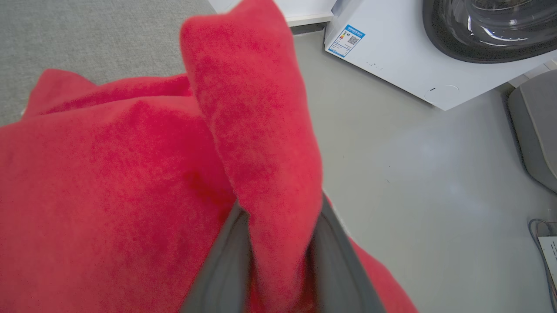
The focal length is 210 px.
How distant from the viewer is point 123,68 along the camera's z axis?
0.142 meters

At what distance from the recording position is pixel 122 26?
154mm

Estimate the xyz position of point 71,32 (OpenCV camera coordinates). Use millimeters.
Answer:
(-140, -82, 136)

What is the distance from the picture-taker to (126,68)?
0.143m

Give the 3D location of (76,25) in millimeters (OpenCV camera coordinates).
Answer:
(-140, -89, 140)

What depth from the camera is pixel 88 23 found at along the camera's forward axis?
0.473ft

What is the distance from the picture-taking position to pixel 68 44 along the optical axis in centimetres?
13.2

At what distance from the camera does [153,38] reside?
6.39 inches

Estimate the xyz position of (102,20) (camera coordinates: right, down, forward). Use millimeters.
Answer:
(-129, -98, 150)

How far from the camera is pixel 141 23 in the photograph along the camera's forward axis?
163 mm

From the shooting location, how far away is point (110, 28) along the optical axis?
150 millimetres

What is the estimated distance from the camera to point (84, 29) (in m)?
0.141
